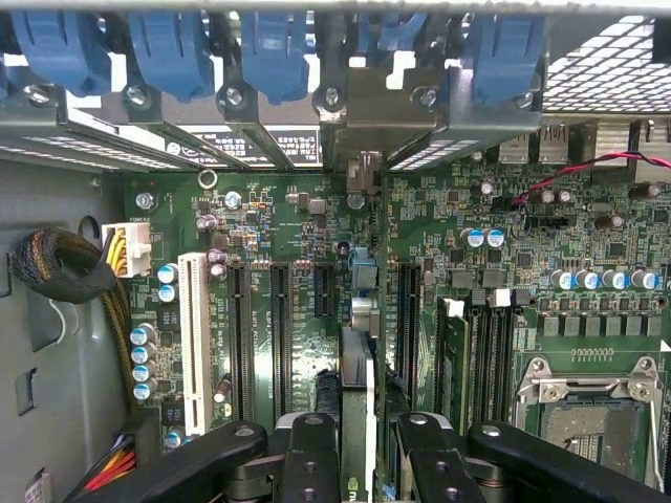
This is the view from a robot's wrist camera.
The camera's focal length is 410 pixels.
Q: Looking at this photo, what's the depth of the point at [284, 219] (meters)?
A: 0.197 meters.
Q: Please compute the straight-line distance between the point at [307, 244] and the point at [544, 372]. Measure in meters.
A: 0.136 meters.
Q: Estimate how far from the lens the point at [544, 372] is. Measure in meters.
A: 0.208 meters.
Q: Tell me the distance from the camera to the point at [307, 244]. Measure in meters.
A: 0.199 meters.
